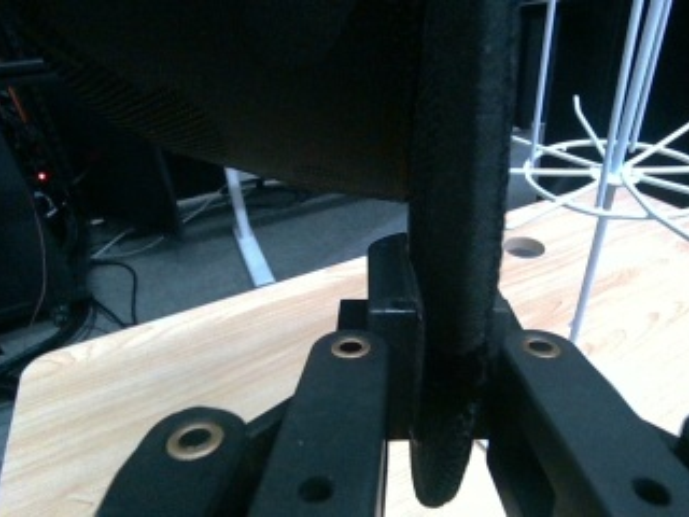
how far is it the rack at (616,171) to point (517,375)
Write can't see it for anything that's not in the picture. 9.1 in
